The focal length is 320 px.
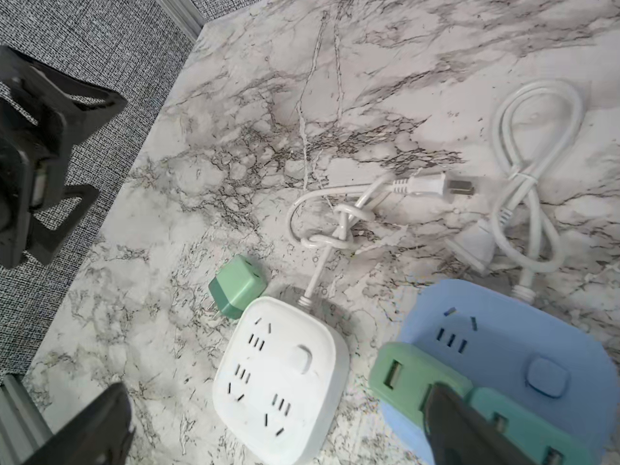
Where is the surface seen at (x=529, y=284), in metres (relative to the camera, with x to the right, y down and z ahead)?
(0.133, 0.029, 0.210)

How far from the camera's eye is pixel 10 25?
1.537ft

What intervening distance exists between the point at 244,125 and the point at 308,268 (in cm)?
25.3

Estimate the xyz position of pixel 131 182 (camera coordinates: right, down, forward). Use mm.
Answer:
(-338, -88, 574)

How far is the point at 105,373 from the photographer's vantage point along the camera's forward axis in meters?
0.396

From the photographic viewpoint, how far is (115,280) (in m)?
0.470

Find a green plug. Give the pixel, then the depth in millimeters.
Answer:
(235, 291), 309 millimeters

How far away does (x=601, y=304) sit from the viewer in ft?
0.672

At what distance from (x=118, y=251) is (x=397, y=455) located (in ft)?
1.563

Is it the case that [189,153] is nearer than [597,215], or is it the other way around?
[597,215]

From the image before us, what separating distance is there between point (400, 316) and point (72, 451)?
0.731 ft

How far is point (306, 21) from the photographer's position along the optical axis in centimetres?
49.0

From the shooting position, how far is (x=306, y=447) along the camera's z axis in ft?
0.728

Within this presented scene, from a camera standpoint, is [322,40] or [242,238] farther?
[322,40]

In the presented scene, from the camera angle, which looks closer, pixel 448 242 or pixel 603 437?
pixel 603 437

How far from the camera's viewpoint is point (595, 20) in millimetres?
273

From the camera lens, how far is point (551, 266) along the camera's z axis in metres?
0.203

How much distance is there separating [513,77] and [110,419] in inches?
13.76
